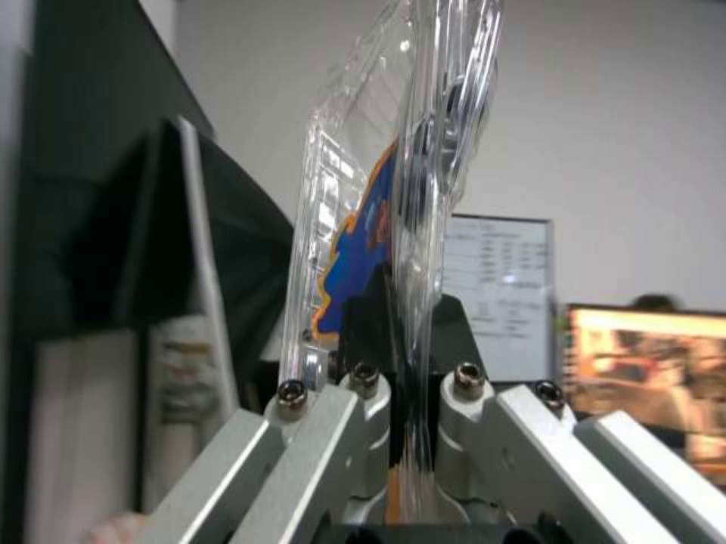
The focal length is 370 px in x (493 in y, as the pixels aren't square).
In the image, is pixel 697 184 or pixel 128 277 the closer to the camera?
pixel 128 277

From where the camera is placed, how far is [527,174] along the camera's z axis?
2619 mm

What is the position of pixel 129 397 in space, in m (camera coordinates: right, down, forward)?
(-0.704, 0.268, 1.101)

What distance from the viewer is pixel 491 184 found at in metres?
2.598

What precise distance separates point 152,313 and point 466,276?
6.764 ft

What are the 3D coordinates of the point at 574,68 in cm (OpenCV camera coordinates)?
(153.2, -115.3, 264.0)

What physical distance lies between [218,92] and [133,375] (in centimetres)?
188.2

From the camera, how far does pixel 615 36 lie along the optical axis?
265.8 cm

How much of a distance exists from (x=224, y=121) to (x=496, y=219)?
1973mm

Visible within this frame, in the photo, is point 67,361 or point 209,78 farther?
point 209,78

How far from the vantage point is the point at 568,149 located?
2640 millimetres

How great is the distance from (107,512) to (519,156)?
2.681 meters

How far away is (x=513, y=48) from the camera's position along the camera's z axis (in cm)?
261.6

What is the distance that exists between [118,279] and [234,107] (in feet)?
6.511

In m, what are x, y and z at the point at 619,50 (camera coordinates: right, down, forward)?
(1.879, -1.265, 2.660)

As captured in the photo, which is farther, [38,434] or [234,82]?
[234,82]

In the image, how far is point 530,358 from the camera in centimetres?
269.8

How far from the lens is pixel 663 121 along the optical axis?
268.7 cm

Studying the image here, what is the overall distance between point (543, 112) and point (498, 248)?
0.814 metres

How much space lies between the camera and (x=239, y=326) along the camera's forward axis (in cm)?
110.5

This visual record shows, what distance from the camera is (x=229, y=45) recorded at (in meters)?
2.537
